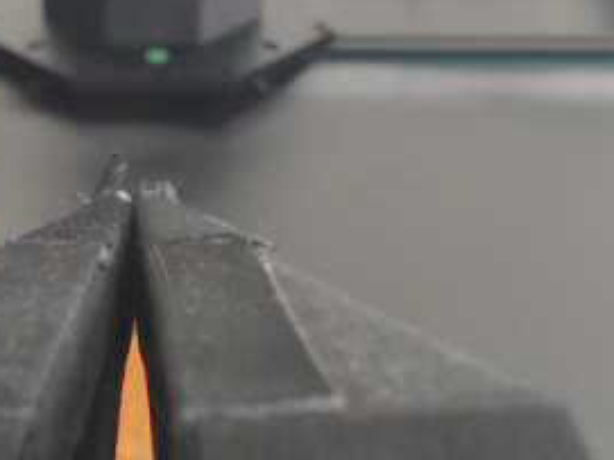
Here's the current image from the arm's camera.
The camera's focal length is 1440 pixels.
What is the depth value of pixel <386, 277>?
Somewhere near 0.128 m.
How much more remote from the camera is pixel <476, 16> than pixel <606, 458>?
About 0.809 m.
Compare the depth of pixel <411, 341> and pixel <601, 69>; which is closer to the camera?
That would be pixel <411, 341>.
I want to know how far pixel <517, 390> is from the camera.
It's roughly 0.102 m from the lens.
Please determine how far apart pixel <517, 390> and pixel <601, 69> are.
Close to 0.772 m.
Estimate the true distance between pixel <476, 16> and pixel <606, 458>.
Looks like 0.826 m.
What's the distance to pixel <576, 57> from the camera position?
I'd estimate 0.862 m.
